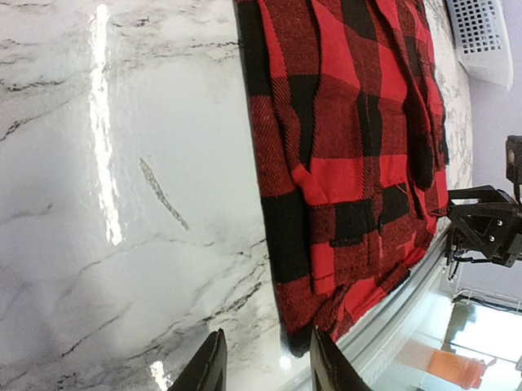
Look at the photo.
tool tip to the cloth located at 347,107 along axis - 3in.
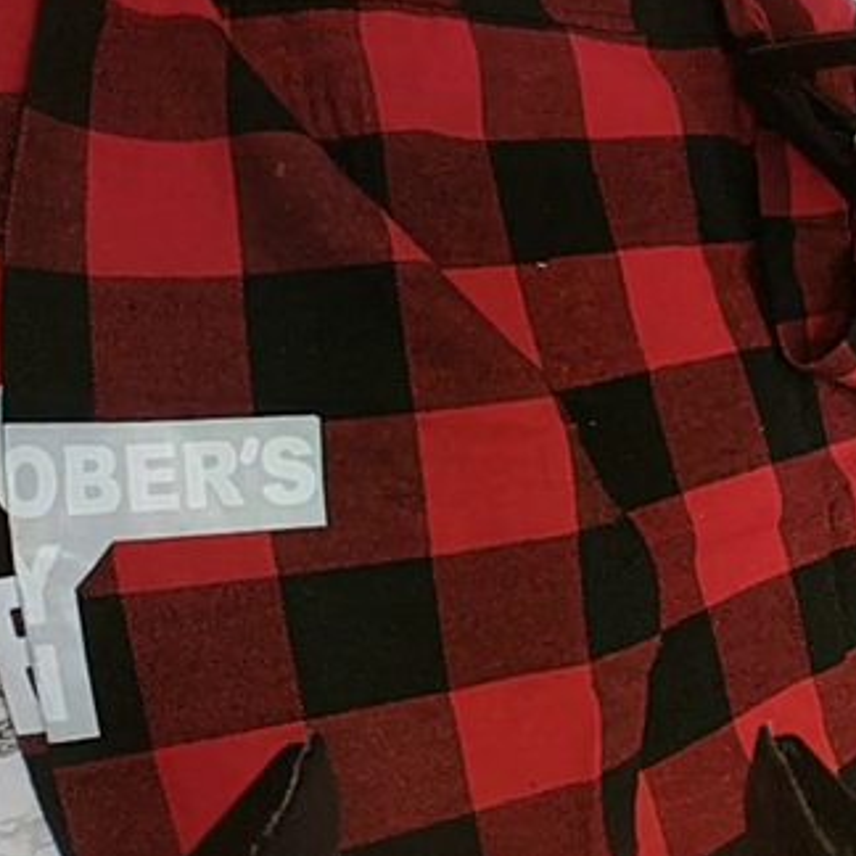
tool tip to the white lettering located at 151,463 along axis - 4in.
